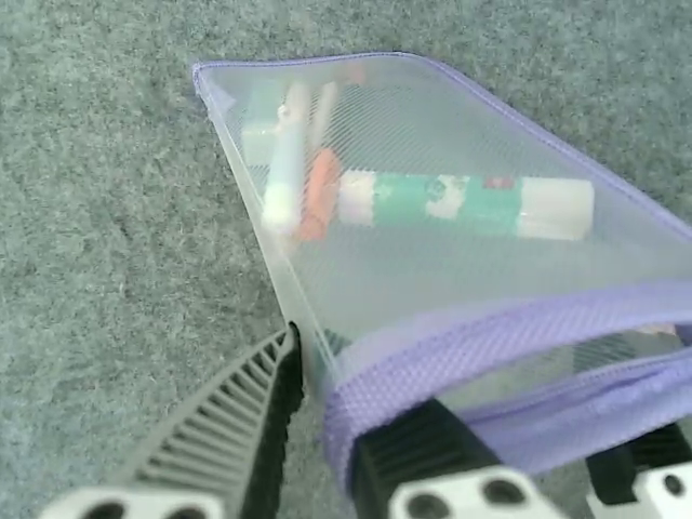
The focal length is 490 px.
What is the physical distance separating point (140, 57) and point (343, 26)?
10.6 cm

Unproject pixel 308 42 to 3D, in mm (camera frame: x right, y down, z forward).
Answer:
(-19, -115, 260)

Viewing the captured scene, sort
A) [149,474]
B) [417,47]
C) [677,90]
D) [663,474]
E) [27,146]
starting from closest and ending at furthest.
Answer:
1. [149,474]
2. [663,474]
3. [27,146]
4. [417,47]
5. [677,90]

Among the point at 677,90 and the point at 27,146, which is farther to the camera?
the point at 677,90

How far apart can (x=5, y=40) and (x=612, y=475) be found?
29.9cm

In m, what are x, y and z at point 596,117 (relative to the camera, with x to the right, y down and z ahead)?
(0.156, -0.088, 0.302)

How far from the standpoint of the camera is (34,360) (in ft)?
0.762

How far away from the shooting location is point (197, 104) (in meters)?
0.247

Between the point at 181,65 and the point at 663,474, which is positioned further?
the point at 181,65

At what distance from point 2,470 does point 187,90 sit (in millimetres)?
204

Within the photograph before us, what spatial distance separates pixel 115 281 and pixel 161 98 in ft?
0.305

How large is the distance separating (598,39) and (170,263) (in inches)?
11.26

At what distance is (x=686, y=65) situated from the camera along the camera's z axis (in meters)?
0.317

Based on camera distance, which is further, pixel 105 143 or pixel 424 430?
pixel 105 143

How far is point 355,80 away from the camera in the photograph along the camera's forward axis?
0.244 metres

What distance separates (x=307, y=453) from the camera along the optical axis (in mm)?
264

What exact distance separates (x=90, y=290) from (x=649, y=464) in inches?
9.23

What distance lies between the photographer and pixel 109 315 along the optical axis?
0.239 m

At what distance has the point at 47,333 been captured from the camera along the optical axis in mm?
233

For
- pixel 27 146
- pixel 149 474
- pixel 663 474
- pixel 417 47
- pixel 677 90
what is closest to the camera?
pixel 149 474

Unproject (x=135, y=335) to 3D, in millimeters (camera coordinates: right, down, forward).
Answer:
(-103, 38, 242)

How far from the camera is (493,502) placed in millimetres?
76

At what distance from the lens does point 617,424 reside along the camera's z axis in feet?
0.385
